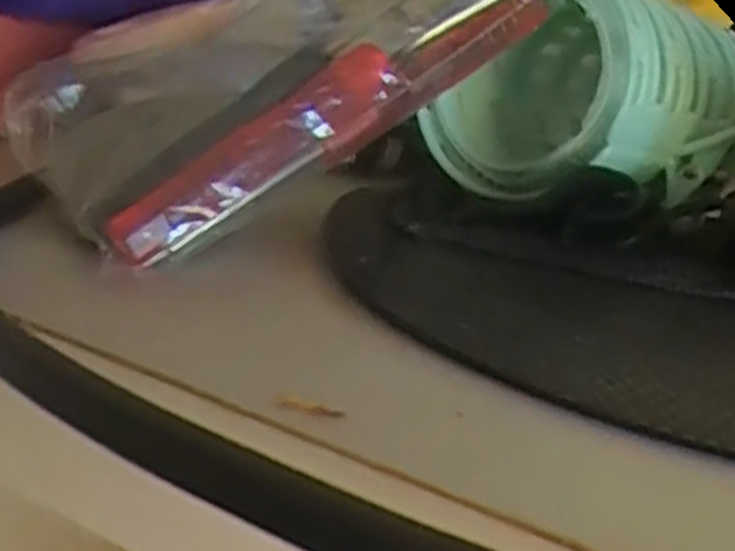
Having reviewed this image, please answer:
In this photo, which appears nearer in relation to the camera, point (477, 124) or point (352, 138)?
point (352, 138)

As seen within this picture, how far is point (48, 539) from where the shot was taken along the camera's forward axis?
17.10 inches

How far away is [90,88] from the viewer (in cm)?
17.3

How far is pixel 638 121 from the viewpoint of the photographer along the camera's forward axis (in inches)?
6.07

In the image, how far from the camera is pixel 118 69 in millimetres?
175

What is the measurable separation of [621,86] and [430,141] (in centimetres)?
3.8

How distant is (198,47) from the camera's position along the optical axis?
0.671 ft

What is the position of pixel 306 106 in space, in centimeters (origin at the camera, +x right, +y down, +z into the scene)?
(-0.9, -2.5, 13.1)

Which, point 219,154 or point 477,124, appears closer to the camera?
point 219,154

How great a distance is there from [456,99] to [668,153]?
0.041m

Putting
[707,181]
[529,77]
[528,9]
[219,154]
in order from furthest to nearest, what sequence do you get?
[529,77], [707,181], [528,9], [219,154]

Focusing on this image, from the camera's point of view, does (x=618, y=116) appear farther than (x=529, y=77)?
No

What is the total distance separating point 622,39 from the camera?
0.148m

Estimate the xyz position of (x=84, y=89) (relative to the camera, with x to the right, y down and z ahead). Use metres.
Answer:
(-0.055, -0.036, 0.173)

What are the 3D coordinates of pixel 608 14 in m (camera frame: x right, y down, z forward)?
(0.040, -0.043, 0.149)

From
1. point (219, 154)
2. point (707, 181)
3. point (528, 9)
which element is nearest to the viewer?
point (219, 154)

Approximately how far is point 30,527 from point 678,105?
36.4 centimetres

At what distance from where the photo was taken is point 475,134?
0.180 meters

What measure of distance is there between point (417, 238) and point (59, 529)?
0.349 metres

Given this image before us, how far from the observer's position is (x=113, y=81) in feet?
0.569

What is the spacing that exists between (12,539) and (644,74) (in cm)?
37.7

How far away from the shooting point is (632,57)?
0.485 ft
